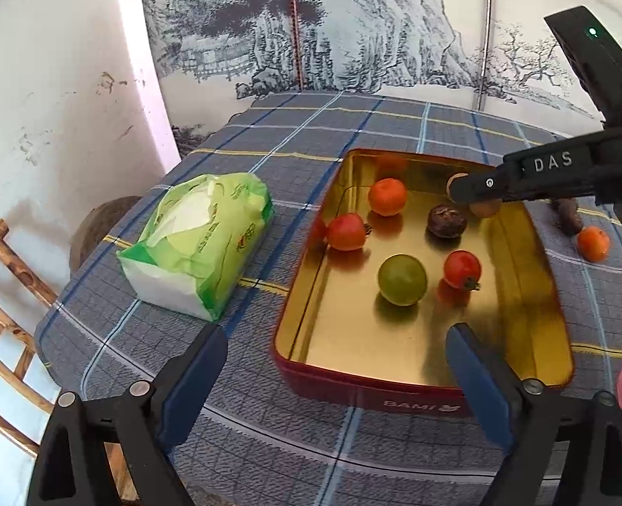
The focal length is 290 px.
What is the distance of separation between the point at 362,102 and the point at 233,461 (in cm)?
64.2

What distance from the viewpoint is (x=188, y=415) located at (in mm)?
73

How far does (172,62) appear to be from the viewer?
704mm

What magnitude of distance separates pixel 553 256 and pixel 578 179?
0.648 feet

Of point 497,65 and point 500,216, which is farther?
point 497,65

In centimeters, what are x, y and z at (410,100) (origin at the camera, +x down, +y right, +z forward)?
(-34.5, 22.0, 57.5)

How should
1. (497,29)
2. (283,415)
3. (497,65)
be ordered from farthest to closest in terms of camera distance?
(497,65) > (497,29) > (283,415)

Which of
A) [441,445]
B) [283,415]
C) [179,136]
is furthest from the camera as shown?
[179,136]

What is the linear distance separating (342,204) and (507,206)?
0.171m

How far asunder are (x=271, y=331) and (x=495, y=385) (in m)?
0.165

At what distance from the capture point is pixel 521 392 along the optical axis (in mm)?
60

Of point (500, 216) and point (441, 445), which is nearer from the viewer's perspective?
point (441, 445)

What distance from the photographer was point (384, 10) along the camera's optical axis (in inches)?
20.39

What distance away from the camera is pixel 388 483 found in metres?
0.122

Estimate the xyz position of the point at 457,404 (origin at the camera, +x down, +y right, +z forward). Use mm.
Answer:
(83, 76, 129)

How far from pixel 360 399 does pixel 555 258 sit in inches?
9.48

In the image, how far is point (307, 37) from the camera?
61.2 centimetres

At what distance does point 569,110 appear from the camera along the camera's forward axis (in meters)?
0.502

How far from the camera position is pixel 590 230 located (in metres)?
0.204

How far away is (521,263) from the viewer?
8.05 inches

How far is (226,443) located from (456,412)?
0.139 metres

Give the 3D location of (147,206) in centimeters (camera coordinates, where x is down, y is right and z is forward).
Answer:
(-6.0, -22.1, 34.8)

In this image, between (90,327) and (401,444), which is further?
(90,327)
